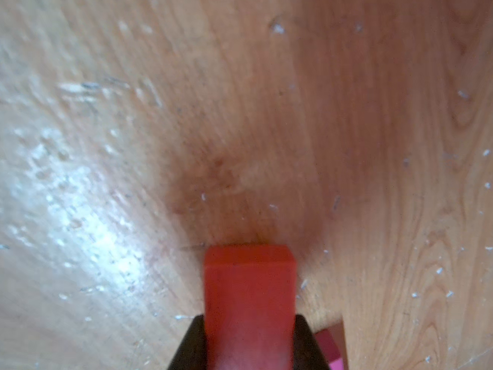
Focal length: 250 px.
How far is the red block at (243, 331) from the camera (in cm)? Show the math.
Actual span ≈ 2.9 cm
Opposite edges: (205, 331), (293, 331)
Span in the image = 293 − 205 = 88 px
Depth = focal length × actual span / span in the image = 250 × 2.9 / 88 = 8.2 cm
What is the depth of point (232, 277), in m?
0.080
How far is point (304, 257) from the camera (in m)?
0.106
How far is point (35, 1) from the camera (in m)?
0.054
